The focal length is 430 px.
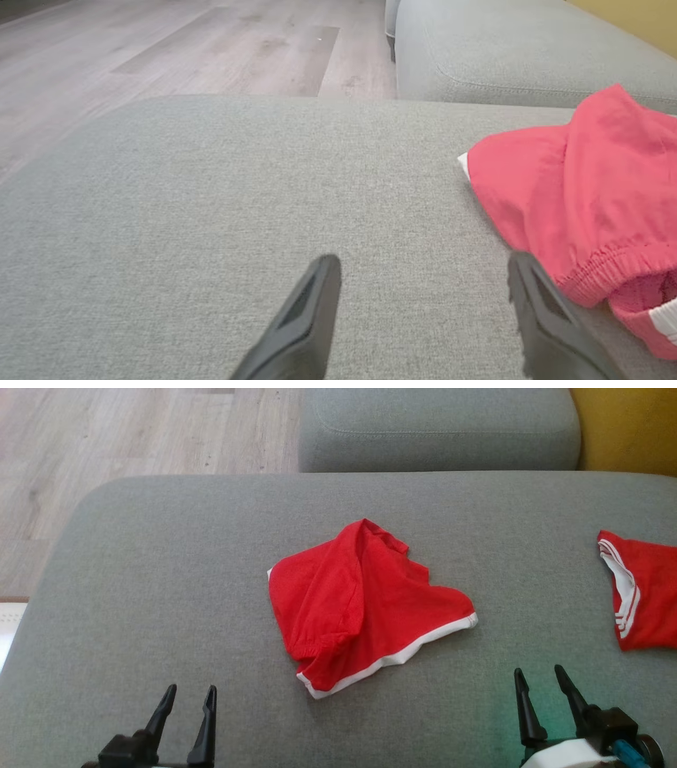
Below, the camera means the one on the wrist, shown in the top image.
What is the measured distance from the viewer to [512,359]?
192 mm

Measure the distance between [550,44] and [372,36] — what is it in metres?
1.64

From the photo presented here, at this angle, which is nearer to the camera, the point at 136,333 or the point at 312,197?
the point at 136,333

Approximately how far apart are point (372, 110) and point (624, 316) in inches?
13.01

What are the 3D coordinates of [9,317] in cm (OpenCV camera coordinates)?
(-16.4, 6.5, 23.8)

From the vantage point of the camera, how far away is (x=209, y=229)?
284 millimetres

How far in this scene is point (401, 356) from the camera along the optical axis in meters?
0.20

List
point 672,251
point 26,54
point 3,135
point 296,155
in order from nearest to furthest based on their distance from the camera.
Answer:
1. point 672,251
2. point 296,155
3. point 3,135
4. point 26,54

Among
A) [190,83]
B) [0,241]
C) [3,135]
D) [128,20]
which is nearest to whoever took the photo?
[0,241]

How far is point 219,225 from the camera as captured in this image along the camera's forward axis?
11.32 inches

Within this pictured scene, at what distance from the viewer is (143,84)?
163.4cm

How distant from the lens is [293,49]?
204.4 cm

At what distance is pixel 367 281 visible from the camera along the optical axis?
0.781 feet

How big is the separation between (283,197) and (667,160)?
251 millimetres

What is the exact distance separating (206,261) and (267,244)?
0.113 feet

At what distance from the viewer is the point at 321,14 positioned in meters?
2.69

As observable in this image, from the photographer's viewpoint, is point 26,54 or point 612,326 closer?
point 612,326

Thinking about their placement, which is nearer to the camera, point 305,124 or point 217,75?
point 305,124

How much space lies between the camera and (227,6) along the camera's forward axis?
9.205ft

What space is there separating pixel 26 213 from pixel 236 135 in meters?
0.16

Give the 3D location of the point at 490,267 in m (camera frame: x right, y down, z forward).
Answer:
(0.088, 0.045, 0.240)

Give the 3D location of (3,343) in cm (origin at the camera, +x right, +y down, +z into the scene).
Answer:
(-15.8, 7.4, 22.5)

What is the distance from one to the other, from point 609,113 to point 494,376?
8.63 inches
